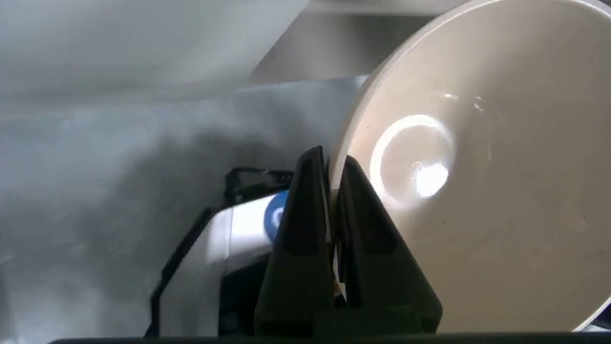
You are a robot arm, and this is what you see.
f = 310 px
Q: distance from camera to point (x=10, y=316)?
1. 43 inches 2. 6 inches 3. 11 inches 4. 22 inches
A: 4.
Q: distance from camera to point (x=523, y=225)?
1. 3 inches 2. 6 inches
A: 2.
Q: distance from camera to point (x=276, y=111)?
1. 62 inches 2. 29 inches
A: 2.
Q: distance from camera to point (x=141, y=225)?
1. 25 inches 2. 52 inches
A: 1.
